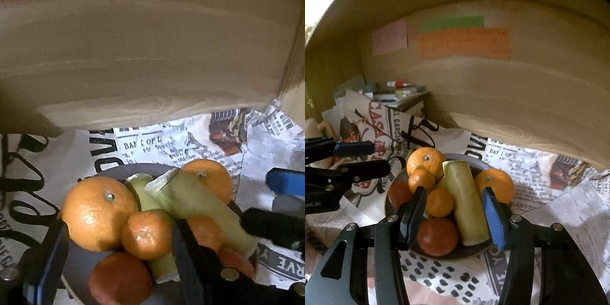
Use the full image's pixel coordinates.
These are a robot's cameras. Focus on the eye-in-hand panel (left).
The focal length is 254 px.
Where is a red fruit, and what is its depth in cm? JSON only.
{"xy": [120, 280], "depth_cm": 16.3}
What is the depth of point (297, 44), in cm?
35.0
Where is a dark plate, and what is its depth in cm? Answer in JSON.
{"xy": [84, 292], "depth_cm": 17.7}
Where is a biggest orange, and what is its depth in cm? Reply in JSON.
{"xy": [97, 212], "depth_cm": 19.3}
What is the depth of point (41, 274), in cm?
7.8
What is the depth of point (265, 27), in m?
0.326
